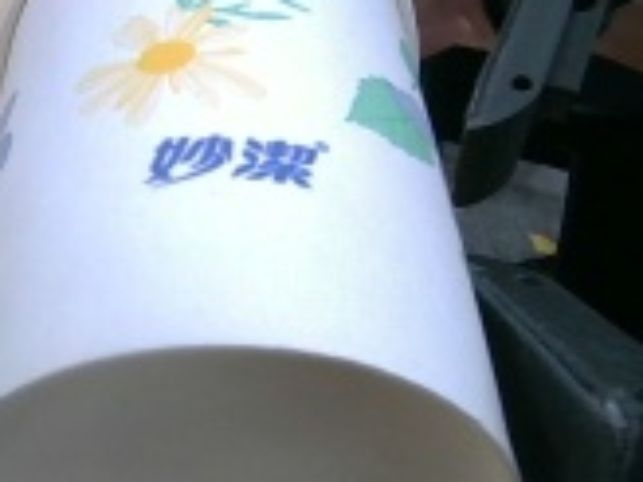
Question: Give me the depth of the paper cup located at (217,280).
A: 0.23 m
B: 0.06 m
C: 0.12 m
D: 0.44 m
Answer: B

Question: Find the real distance, not the image one, between the paper cup located at (217,280) and the spot at (162,119).
A: 0.03 m
B: 0.02 m
Answer: B

Question: What is the true 3D distance from the spot at (186,452) to the spot at (41,107)?
A: 0.04 m
B: 0.02 m
Answer: A

Question: Estimate the distance from the camera to the spot at (186,452).
A: 0.06 m
B: 0.03 m
C: 0.02 m
D: 0.12 m
Answer: A

Question: Please verify whether the lens is less than 0.1 m from the spot at (201,436).
A: No
B: Yes
Answer: B

Question: How far are the spot at (386,76) and the spot at (201,436) from each other?
A: 0.08 m
B: 0.01 m
C: 0.04 m
D: 0.02 m
Answer: C

Question: If you measured straight from the spot at (511,123) to the spot at (315,186) with a ruler, what would you get?
A: 0.08 m
B: 0.13 m
Answer: A

Question: Is the spot at (386,76) more than 0.13 m from where the picture was taken?
A: Yes
B: No
Answer: B

